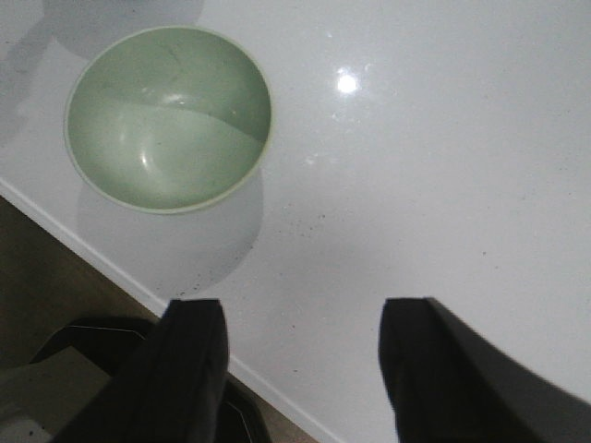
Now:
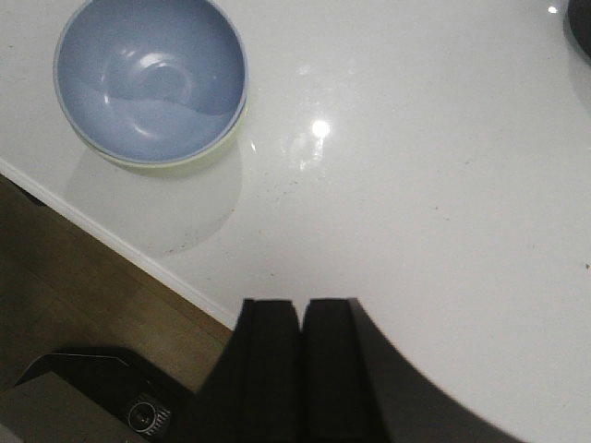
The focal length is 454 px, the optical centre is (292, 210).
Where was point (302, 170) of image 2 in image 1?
[330, 200]
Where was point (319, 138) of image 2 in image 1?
[352, 163]
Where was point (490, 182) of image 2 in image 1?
[548, 222]
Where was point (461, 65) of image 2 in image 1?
[521, 75]
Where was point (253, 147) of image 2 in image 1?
[276, 172]
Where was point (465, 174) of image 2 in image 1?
[519, 212]
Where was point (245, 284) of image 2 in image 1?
[263, 335]
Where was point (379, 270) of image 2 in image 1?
hidden
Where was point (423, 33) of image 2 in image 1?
[479, 34]
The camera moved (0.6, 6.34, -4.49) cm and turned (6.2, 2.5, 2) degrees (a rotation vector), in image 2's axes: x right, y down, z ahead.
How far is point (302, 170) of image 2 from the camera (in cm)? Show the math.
In image 1: (330, 200)
Lens distortion: small
Without the rotation = (330, 200) rotated by (-6.2, -2.5, -2) degrees = (311, 248)
Parallax in y = 248 - 170 = 78 px
Pixels from centre = 248 - 210 = 38 px
Depth = (focal length × move down - pixels from centre × move ahead) / parallax = (454 × 6.34 - 38 × (-4.49)) / 78 = (2878.36 - (-170.62)) / 78 = 3048.98 / 78 = 39.1 cm
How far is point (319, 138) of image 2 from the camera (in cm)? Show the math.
In image 1: (352, 163)
Lens distortion: small
Without the rotation = (352, 163) rotated by (-6.2, -2.5, -2) degrees = (331, 211)
Parallax in y = 211 - 138 = 73 px
Pixels from centre = 211 - 210 = 1 px
Depth = (focal length × move down - pixels from centre × move ahead) / parallax = (454 × 6.34 - 1 × (-4.49)) / 73 = (2878.36 - (-4.49)) / 73 = 2882.85 / 73 = 39.5 cm
